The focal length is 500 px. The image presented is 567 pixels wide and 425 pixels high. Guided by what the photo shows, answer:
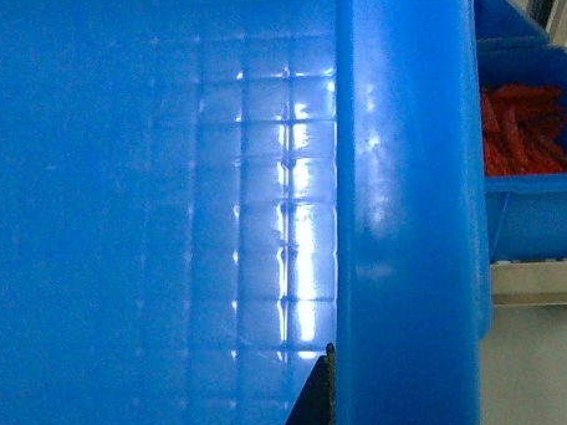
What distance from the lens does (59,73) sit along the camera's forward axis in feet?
0.83

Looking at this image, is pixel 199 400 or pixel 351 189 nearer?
pixel 351 189

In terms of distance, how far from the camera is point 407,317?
0.06 m

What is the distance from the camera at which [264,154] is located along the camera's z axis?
22.8cm

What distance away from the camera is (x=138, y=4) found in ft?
0.83

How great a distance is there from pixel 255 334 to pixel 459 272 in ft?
0.52

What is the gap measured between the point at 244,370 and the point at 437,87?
0.16 metres

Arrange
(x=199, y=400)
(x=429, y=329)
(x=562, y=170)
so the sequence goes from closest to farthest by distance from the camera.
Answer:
(x=429, y=329) < (x=199, y=400) < (x=562, y=170)

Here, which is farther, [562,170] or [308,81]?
[562,170]

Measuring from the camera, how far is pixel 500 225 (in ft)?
2.50

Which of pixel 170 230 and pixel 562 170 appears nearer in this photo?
pixel 170 230

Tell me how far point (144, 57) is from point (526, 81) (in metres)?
1.08

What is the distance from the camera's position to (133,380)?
21.2cm

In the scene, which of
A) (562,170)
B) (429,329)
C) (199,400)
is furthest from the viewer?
(562,170)

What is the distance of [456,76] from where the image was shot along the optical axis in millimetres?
67

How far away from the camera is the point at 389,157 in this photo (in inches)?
2.57

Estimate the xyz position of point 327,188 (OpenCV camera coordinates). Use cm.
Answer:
(1.9, -1.0, 21.9)

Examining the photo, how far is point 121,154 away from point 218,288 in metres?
0.08

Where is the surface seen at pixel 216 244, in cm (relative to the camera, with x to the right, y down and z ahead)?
(-2.9, 1.4, 22.1)

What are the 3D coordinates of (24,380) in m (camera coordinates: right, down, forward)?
(-0.114, 0.075, 0.220)

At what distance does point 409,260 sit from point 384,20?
0.110ft

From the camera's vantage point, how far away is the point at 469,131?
6.6 centimetres

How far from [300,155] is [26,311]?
142 millimetres
